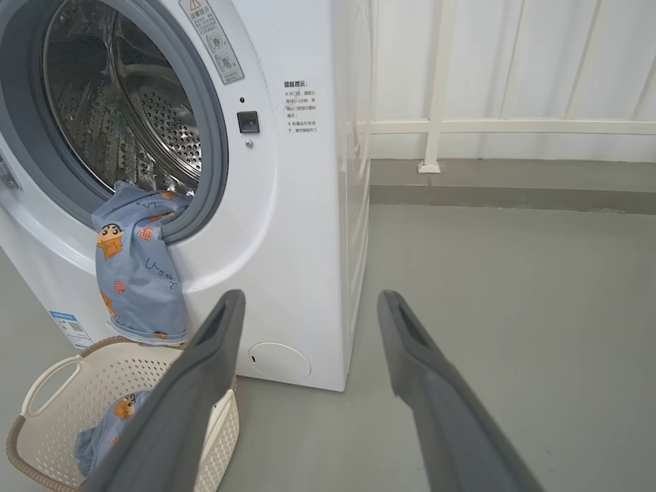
Input: Please compute the straight-line distance between pixel (339, 433) and pixel (196, 221).
Options: 38.1 cm | 76.6 cm
Output: 38.1 cm
Input: Is pixel (382, 283) less than 50 cm out from the lens?
Options: No | Yes
Output: No
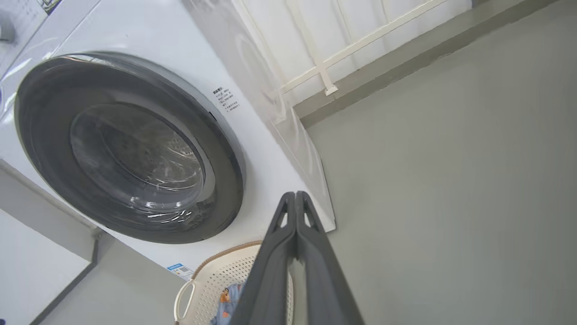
Input: Please compute the straight-line distance between pixel (509, 307) and pixel (196, 221).
Options: 43.5 cm | 62.4 cm
Output: 62.4 cm
Input: Is pixel (523, 203) less than 100 cm out from the lens?
Options: No | Yes
Output: Yes
